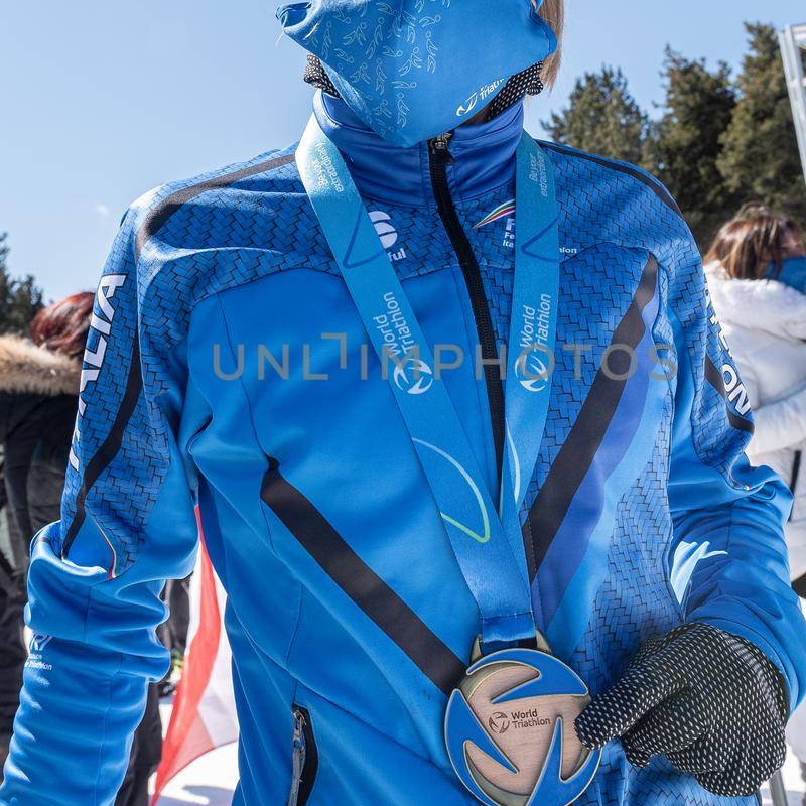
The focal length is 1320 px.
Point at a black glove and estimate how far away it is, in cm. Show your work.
Location: (696, 708)
Edge pixels: (591, 699), (785, 723)
Size in the image = sqrt((785 - 591)**2 + (723 - 699)**2) = 195 px
Physical size ~ 10.3 cm
Distance from the camera = focal length * physical size / size in the image = 1320 * 10.3 / 195 = 69.7 cm
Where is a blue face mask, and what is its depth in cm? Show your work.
Location: (416, 42)
Edge pixels: (284, 30), (554, 46)
Size in the image = sqrt((554 - 284)**2 + (46 - 30)**2) = 270 px
Physical size ~ 16.2 cm
Distance from the camera = focal length * physical size / size in the image = 1320 * 16.2 / 270 = 79.2 cm
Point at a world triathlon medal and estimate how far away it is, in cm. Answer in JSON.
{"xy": [519, 732], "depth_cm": 66.0}
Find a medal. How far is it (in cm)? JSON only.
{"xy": [481, 531], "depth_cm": 68.6}
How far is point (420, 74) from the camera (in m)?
0.78
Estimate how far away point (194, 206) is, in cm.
76.8
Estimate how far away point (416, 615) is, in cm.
68.3
